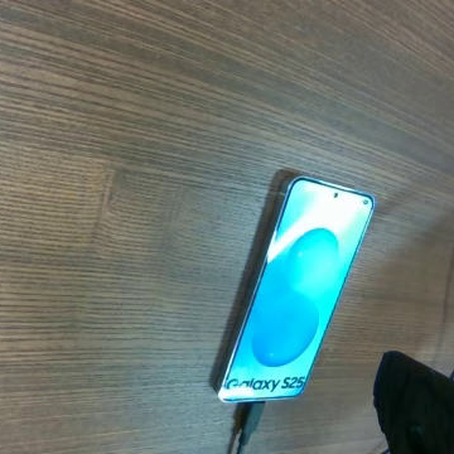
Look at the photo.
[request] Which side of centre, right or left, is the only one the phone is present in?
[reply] right
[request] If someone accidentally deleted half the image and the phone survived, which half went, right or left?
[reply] left
